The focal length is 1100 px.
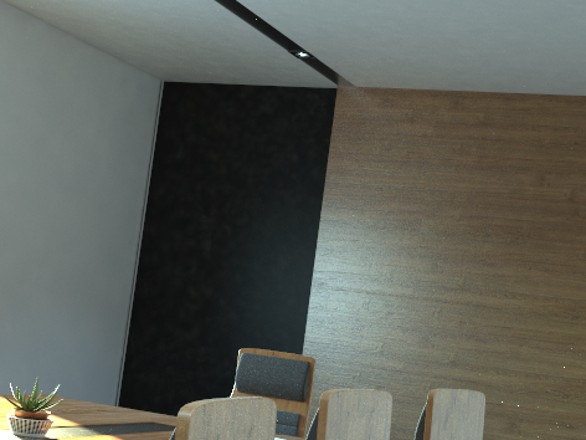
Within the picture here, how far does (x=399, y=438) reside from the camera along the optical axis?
34.0ft

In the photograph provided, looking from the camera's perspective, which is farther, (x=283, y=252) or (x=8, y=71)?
(x=283, y=252)

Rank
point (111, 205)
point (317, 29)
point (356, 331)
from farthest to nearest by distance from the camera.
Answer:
1. point (111, 205)
2. point (356, 331)
3. point (317, 29)

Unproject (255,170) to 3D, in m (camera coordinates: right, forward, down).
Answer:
(-0.39, 11.52, -0.51)

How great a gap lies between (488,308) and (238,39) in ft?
11.0

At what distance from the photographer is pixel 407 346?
1046cm

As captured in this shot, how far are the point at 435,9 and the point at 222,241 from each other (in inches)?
166

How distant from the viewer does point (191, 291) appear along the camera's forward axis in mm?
11623

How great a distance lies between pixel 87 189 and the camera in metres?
11.1

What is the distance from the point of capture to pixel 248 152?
11587mm

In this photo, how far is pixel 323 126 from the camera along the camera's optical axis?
11.3 metres

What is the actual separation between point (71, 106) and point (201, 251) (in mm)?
2041

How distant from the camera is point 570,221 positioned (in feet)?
32.8

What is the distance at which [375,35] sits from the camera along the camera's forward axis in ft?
29.9

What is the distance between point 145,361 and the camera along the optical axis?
11732mm

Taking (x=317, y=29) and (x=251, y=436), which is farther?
(x=317, y=29)

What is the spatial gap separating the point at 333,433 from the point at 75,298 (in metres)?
9.04

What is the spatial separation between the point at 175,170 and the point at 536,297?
4171 millimetres

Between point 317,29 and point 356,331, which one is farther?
point 356,331

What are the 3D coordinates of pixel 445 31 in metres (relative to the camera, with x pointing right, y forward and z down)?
(1.21, 8.72, -1.49)

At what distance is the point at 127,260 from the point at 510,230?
413 centimetres

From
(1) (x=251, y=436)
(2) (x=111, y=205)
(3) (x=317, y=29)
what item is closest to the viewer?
(1) (x=251, y=436)

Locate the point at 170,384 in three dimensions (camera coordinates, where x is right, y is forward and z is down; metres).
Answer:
(-1.28, 11.57, 1.73)
